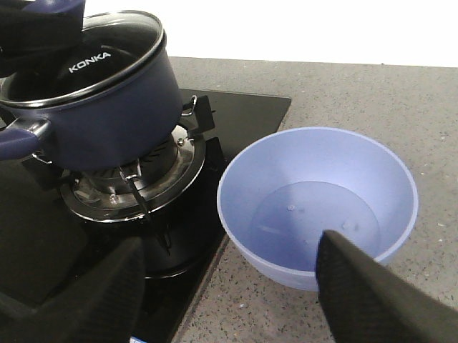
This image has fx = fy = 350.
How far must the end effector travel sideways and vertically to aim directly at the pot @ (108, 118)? 100 millimetres to the left / 4 millimetres up
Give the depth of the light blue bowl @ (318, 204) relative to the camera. 334 millimetres
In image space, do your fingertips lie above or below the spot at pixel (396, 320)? above
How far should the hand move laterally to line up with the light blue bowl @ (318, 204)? 85 millimetres to the right
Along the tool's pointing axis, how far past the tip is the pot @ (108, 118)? 190 millimetres
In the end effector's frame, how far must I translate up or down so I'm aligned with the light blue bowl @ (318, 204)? 82 millimetres down
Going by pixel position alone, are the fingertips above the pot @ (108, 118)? no
